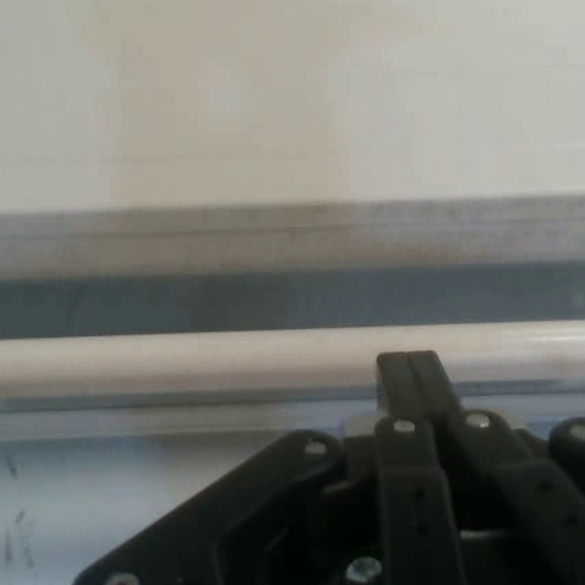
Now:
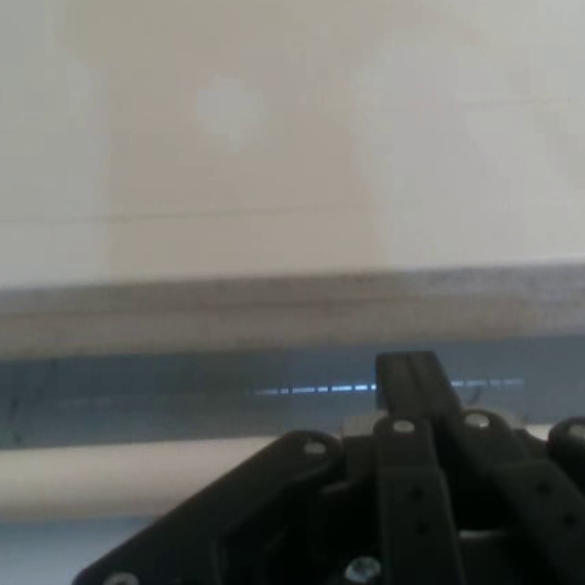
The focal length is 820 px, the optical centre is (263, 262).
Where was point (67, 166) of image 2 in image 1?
[84, 118]
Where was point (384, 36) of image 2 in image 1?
[344, 15]
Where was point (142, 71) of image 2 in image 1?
[145, 43]
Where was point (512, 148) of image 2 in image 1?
[443, 106]
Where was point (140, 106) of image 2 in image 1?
[143, 71]
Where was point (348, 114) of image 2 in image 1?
[312, 79]
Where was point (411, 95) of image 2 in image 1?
[364, 64]
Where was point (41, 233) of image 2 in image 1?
[63, 170]
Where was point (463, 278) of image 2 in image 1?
[399, 207]
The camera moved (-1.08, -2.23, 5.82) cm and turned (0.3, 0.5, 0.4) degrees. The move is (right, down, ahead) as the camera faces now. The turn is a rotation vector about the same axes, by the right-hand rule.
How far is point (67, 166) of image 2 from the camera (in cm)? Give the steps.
Match in image 1: (84, 118)
Lens distortion: small
With the camera's turn undone = (84, 118) rotated by (-0.3, -0.5, -0.4) degrees = (76, 123)
Disparity in y = 123 − 166 = -43 px
Pixels from centre = 123 − 262 = -139 px
Depth = (focal length × move down − pixels from centre × move ahead) ÷ disparity = (820 × (-2.23) − (-139) × 5.82) ÷ (-43) = (-1828.6 − (-808.98)) ÷ (-43) = -1019.62 ÷ (-43) = 23.7 cm
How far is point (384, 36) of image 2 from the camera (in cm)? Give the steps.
Match in image 1: (344, 15)
Lens distortion: small
With the camera's turn undone = (344, 15) rotated by (-0.3, -0.5, -0.4) degrees = (335, 19)
Disparity in x = 335 − 384 = -49 px
Pixels from centre = 335 − 263 = 72 px
Depth = (focal length × move right − pixels from centre × move ahead) ÷ disparity = (820 × (-1.08) − 72 × 5.82) ÷ (-49) = (-885.6 − 419.04) ÷ (-49) = -1304.64 ÷ (-49) = 26.6 cm
